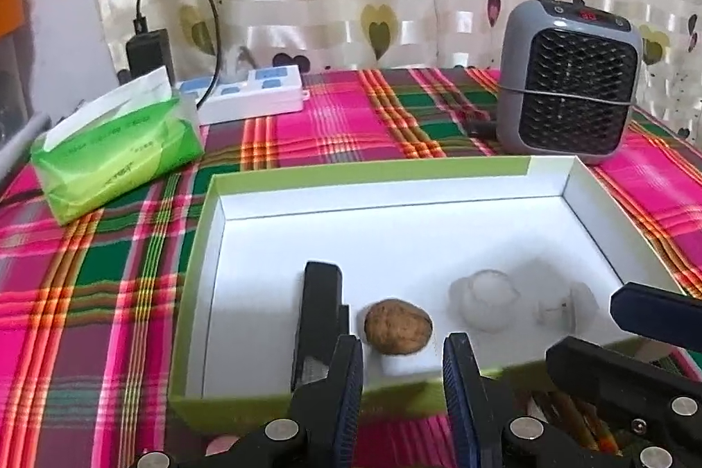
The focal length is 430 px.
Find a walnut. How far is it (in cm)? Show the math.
Location: (397, 326)
Opposite edges: (362, 327), (433, 327)
Apparent size = 433 - 362 = 71 px
Actual size ≈ 3.1 cm
Depth = focal length × actual size / apparent size = 430 × 3.1 / 71 = 18.8 cm
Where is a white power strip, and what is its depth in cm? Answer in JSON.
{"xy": [250, 96], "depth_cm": 37.1}
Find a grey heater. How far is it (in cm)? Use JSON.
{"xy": [569, 79], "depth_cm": 29.2}
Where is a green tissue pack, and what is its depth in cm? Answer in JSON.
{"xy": [118, 155], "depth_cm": 26.6}
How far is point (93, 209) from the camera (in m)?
0.258
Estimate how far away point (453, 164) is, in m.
0.265
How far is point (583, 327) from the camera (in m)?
0.212
